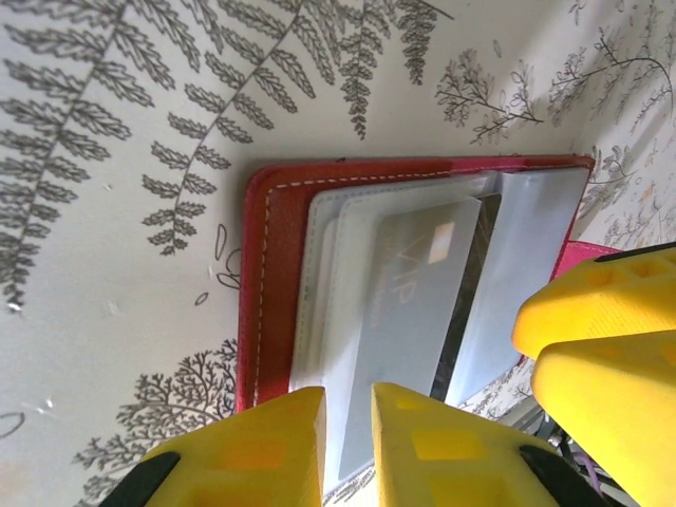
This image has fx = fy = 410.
which farther the surface at (310, 57) or the surface at (492, 19): The surface at (492, 19)
farther target (the surface at (20, 118), the surface at (405, 19)): The surface at (405, 19)
the surface at (136, 380)/the surface at (618, 169) closer to camera: The surface at (136, 380)
distance from camera to the surface at (534, 302): 122 millimeters
measured distance the surface at (310, 57) to the surface at (618, 169): 203 millimeters
estimated 3D distance, the surface at (136, 380) to the surface at (492, 19): 114 millimeters
